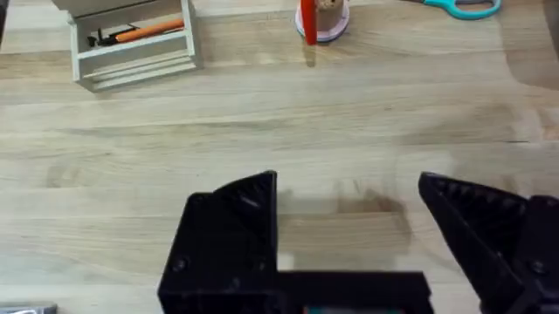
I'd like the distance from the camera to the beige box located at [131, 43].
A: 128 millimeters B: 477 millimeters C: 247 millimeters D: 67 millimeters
B
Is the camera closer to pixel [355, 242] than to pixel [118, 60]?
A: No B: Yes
B
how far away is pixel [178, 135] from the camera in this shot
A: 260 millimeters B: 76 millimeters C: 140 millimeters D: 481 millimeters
D
